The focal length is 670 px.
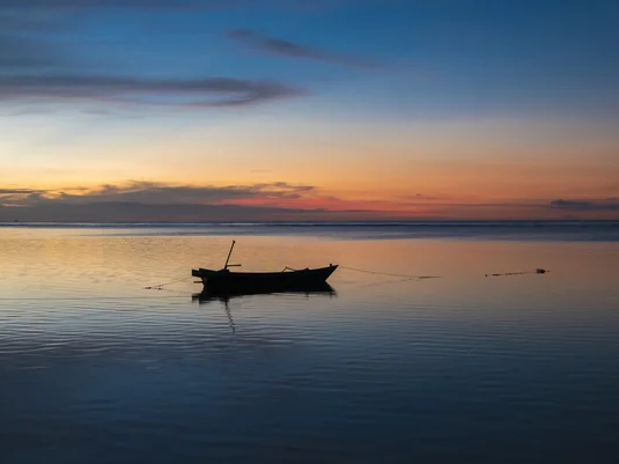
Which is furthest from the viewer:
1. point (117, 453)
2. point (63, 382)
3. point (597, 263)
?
point (597, 263)

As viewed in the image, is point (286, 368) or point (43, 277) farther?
point (43, 277)

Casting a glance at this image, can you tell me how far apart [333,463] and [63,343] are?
38.9ft

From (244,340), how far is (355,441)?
369 inches

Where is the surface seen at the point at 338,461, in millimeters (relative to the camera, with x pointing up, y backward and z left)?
(-3589, -10573, -452)

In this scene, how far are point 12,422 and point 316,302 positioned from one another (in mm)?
17882

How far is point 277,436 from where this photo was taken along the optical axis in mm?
11616

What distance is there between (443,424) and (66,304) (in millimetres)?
19760

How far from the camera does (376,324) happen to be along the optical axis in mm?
22909

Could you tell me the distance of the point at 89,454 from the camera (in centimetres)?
1074

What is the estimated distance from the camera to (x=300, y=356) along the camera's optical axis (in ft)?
57.9

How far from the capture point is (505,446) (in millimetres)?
11246

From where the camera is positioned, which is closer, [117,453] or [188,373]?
[117,453]

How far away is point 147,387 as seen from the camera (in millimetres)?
14690

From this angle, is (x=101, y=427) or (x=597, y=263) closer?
(x=101, y=427)

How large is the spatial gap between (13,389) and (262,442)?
6486mm

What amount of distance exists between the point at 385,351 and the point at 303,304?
34.6 ft

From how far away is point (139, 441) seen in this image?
1134 cm

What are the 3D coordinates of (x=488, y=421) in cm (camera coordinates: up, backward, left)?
(-347, -1238, -327)

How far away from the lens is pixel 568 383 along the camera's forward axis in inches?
591

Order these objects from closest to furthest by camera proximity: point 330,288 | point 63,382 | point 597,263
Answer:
point 63,382, point 330,288, point 597,263

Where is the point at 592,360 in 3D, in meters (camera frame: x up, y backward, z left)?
(-3.26, -17.27, -7.20)

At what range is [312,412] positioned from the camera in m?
12.8
